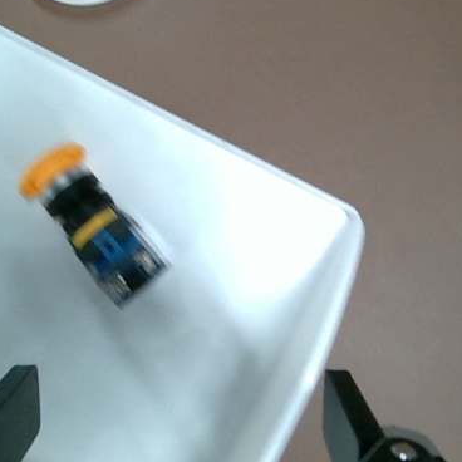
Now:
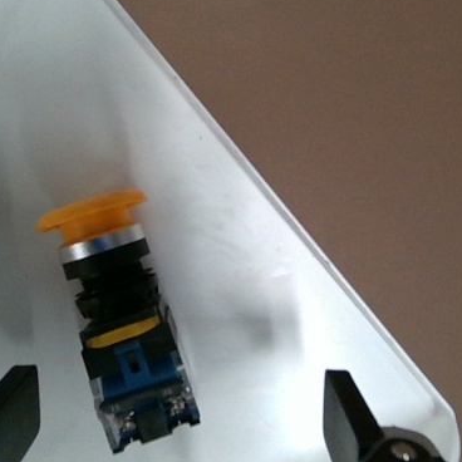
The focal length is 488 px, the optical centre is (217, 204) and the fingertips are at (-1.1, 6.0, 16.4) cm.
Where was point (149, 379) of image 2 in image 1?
[123, 253]
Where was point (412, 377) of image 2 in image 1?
[321, 200]
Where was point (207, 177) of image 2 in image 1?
[125, 123]
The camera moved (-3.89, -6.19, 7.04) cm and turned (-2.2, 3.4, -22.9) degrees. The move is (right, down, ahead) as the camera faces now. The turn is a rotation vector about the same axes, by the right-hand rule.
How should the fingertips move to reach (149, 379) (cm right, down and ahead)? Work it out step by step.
Same point in image 1: (123, 253)
Lens distortion: small
With the camera's turn undone = (123, 253) rotated by (2.2, -3.4, 22.9) degrees = (85, 189)
Parallax in y = 189 − 379 = -190 px
Pixels from centre = 189 − 204 = -15 px
Depth = (focal length × move down − pixels from centre × move ahead) ÷ parallax = (488 × (-6.19) − (-15) × 7.04) ÷ (-190) = (-3020.72 − (-105.6)) ÷ (-190) = -2915.12 ÷ (-190) = 15.3 cm
Right of the camera = (x − centre x) × depth ÷ focal length = (149 − 217) × 15.3 ÷ 488 = -2.1 cm
Down from the camera = (y − centre y) × depth ÷ focal length = (379 − 204) × 15.3 ÷ 488 = 5.5 cm
Offset = (right, down, depth) − fingertips = (-2.1, 5.5, 15.3) − (-1.1, 6.0, 16.4) = (-1.0, -0.5, -1.1) cm
Would the fingertips close on that exact spot? yes
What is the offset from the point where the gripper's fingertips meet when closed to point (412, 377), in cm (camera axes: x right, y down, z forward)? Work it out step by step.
Same point in image 1: (321, 200)
Lens distortion: small
With the camera's turn undone = (321, 200) rotated by (2.2, -3.4, 22.9) degrees = (289, 217)
Parallax in y = 217 − 377 = -160 px
Pixels from centre = 217 − 204 = 13 px
Depth = (focal length × move down − pixels from centre × move ahead) ÷ parallax = (488 × (-6.19) − 13 × 7.04) ÷ (-160) = (-3020.72 − 91.52) ÷ (-160) = -3112.24 ÷ (-160) = 19.5 cm
Right of the camera = (x − centre x) × depth ÷ focal length = (412 − 217) × 19.5 ÷ 488 = 7.8 cm
Down from the camera = (y − centre y) × depth ÷ focal length = (377 − 204) × 19.5 ÷ 488 = 6.9 cm
Offset = (right, down, depth) − fingertips = (7.8, 6.9, 19.5) − (-1.1, 6.0, 16.4) = (8.9, 0.9, 3.1) cm
Would the fingertips close on that exact spot? no
